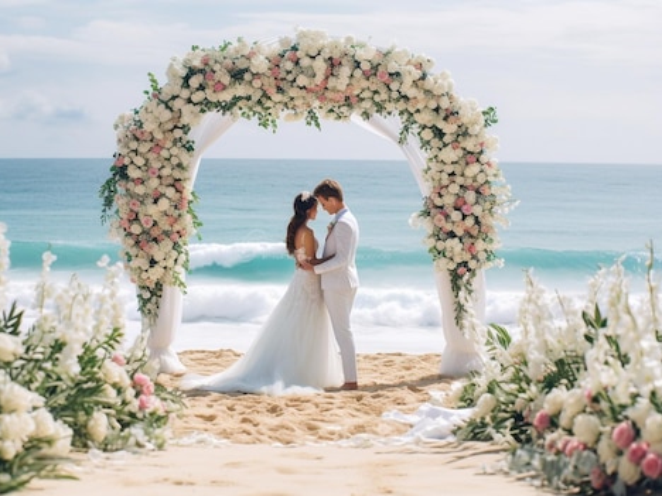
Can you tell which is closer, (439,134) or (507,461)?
(507,461)

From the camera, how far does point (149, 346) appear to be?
1042 centimetres

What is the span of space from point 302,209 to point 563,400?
4.35 m

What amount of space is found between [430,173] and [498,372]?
3.42 meters

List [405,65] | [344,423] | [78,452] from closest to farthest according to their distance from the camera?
[78,452], [344,423], [405,65]

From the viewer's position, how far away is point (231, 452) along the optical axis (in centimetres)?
648

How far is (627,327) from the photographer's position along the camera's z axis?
15.2 feet

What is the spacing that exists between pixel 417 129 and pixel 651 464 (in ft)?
19.8

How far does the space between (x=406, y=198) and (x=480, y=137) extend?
91.6 ft

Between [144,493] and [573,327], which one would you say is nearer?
[144,493]

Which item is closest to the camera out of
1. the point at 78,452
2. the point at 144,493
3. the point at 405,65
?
the point at 144,493

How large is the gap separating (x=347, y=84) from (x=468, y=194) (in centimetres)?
145

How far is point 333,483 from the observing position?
522 centimetres

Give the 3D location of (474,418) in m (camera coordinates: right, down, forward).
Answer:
(0.84, 1.00, 6.55)

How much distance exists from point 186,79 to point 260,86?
2.29ft

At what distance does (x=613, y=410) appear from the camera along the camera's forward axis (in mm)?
4842

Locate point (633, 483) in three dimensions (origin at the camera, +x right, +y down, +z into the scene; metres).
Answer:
(1.24, 0.97, 4.60)

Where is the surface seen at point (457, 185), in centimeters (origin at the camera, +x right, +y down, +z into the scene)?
(112, -55, 997)

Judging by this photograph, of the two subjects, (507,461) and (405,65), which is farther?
(405,65)

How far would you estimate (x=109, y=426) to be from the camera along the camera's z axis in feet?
19.5

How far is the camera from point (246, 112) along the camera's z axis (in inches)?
402

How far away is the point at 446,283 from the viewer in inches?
400

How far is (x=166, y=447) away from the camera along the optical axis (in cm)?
647
